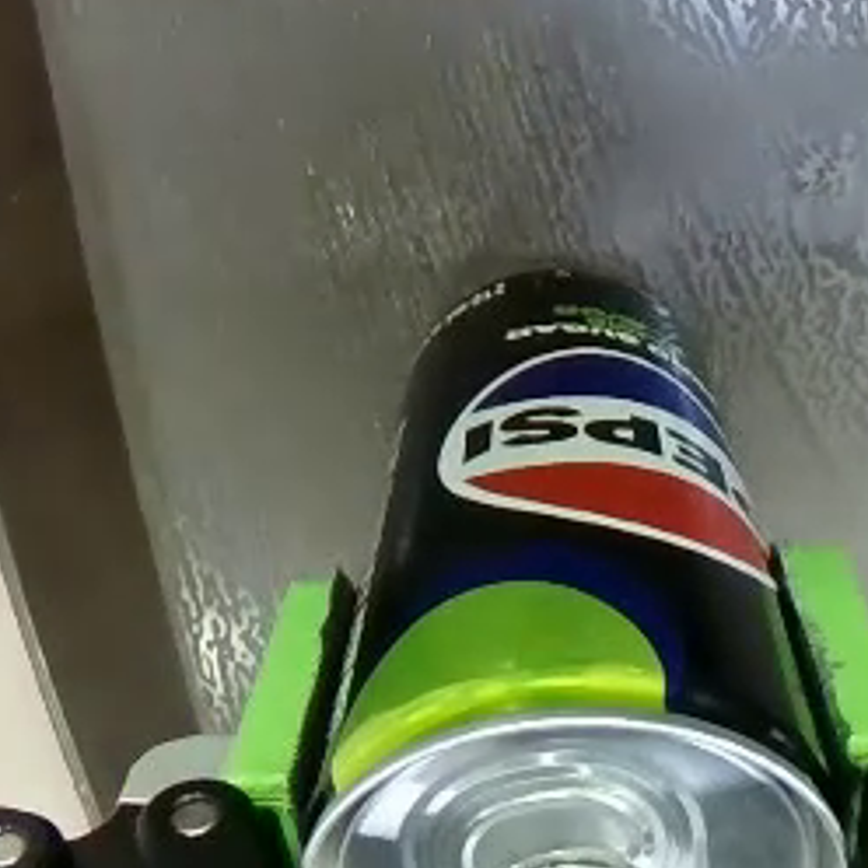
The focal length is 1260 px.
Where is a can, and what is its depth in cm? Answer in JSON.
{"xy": [579, 834], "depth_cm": 10.4}
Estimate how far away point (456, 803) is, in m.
0.103
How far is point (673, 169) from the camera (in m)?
0.205
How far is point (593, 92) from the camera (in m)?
0.201
